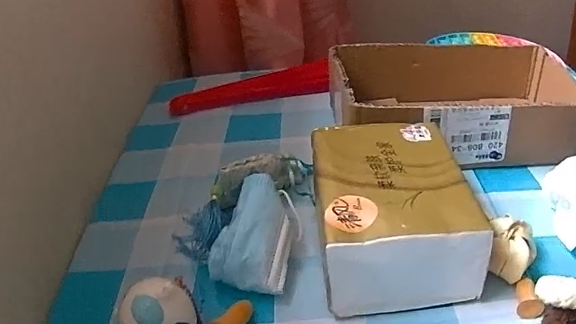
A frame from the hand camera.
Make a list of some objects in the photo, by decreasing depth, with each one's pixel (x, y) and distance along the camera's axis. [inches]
- light blue cloth pouch: [252, 253]; 11.9 in
- orange plug: [528, 307]; 11.1 in
- brown cardboard box: [402, 227]; 10.5 in

